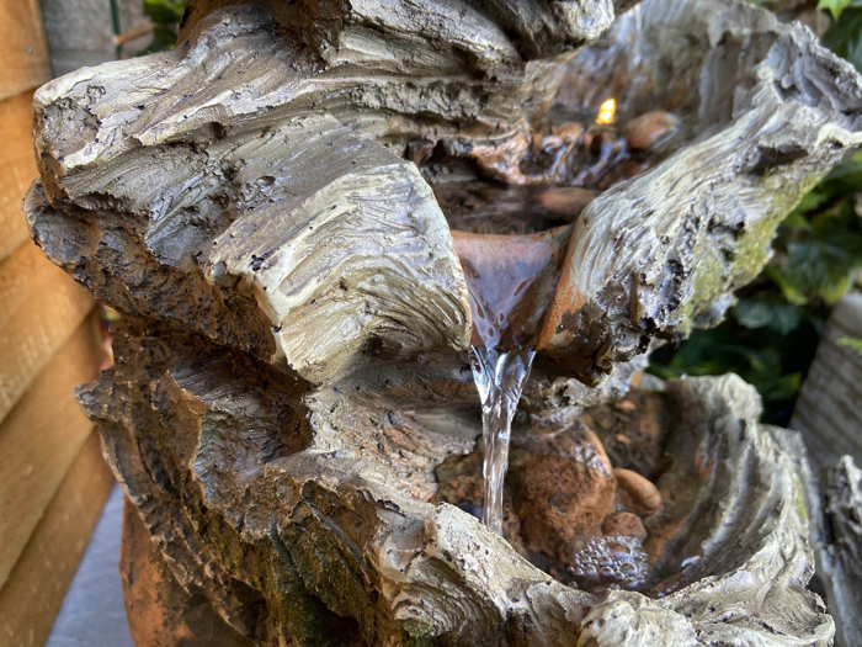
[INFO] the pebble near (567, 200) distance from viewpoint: 41.4 centimetres
